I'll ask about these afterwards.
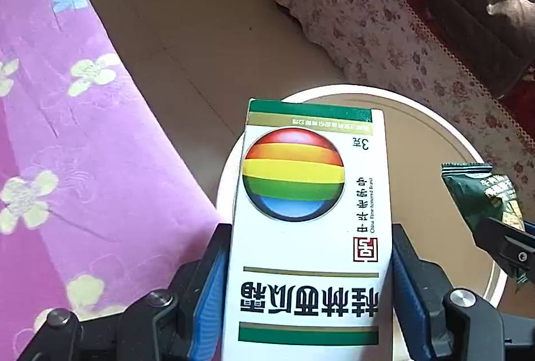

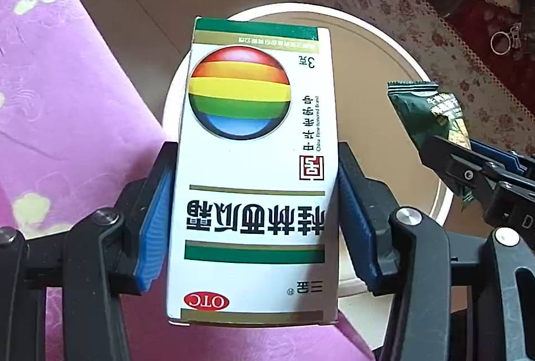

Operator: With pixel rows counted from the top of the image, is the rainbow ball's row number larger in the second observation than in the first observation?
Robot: no
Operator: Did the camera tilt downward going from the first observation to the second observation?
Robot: yes
